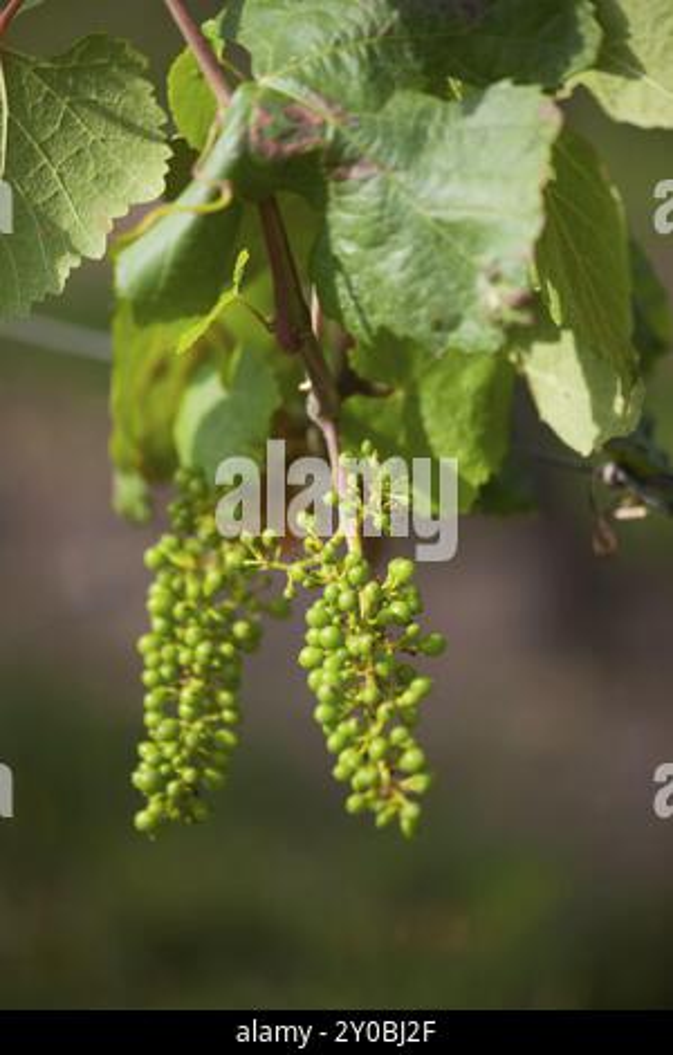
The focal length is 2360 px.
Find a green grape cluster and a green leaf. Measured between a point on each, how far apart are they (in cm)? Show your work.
Green grape cluster: at (196, 656), depth ≈ 76.9 cm
Green leaf: at (584, 306), depth ≈ 74.4 cm
Difference across the image ≈ 16.6 cm
Depth difference = 76.9 − 74.4 = 2.5 cm
Distance = √(difference across the image² + depth difference²) = √(16.6² + 2.5²) = 16.8 cm
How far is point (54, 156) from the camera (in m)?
0.75
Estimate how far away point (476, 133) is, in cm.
67.0
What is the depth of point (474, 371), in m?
0.83
